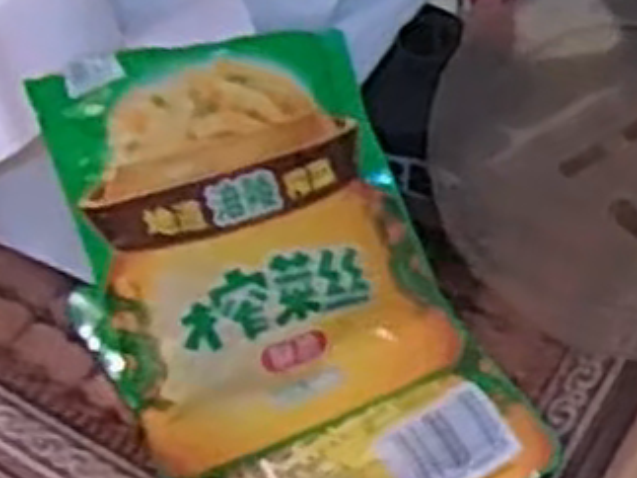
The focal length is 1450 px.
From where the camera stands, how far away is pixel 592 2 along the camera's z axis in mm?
542

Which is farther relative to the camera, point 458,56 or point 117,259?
point 458,56

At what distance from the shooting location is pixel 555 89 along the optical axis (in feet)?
1.734

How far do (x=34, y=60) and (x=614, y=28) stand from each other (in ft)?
0.685

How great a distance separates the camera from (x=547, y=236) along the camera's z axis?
502 mm

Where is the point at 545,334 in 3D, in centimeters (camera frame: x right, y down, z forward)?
(7.6, 3.2, 48.6)

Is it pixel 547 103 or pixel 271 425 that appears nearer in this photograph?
pixel 271 425

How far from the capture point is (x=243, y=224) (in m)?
0.475

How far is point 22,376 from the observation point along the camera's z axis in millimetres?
509

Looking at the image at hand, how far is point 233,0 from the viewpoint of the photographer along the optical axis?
51.2 cm

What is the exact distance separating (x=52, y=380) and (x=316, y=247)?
0.333 feet

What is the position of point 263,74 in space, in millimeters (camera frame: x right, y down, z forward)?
(-18, -54, 487)

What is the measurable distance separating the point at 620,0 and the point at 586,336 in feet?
0.452

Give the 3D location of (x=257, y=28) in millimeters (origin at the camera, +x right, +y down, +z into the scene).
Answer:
(-20, -72, 506)

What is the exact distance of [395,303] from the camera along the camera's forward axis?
48.1cm

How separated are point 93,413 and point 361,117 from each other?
5.27 inches

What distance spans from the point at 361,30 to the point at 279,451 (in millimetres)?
156

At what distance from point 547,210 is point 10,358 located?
19.2 centimetres

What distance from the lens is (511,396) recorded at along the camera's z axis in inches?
18.53

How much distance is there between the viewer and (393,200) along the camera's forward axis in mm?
496
